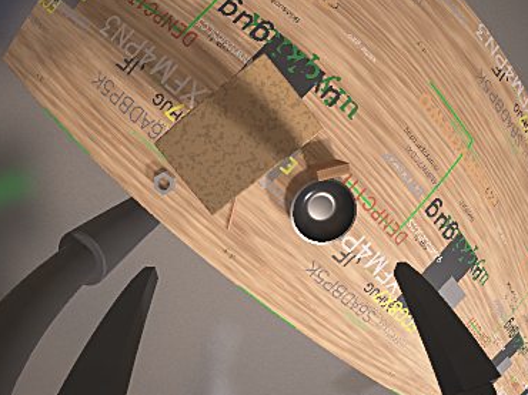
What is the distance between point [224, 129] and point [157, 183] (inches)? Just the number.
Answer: 10.0
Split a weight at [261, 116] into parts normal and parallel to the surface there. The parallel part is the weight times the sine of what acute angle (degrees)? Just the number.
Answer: 0
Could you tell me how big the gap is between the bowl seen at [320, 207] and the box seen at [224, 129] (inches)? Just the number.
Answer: 2.5
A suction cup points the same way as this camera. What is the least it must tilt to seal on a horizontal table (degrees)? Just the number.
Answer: 12
